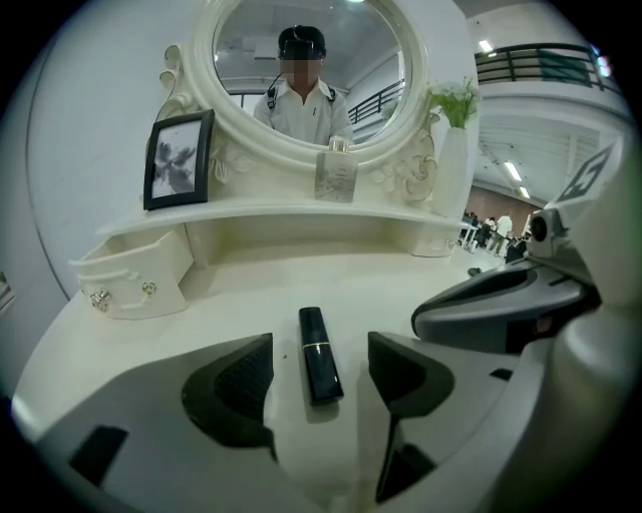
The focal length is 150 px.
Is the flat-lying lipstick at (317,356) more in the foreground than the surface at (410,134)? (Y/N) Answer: Y
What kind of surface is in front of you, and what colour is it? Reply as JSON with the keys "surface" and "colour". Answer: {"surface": "dressing table top", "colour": "white"}
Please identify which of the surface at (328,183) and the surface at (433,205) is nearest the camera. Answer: Pretty sure it's the surface at (328,183).
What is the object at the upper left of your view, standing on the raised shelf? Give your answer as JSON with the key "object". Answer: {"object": "black picture frame"}
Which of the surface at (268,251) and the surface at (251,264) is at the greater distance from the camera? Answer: The surface at (268,251) sits farther back.
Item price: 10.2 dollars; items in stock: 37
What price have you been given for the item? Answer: The item's price is 10.2 dollars.
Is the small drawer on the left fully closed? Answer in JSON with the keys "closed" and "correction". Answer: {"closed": false, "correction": "The small drawer on the left is pulled open."}
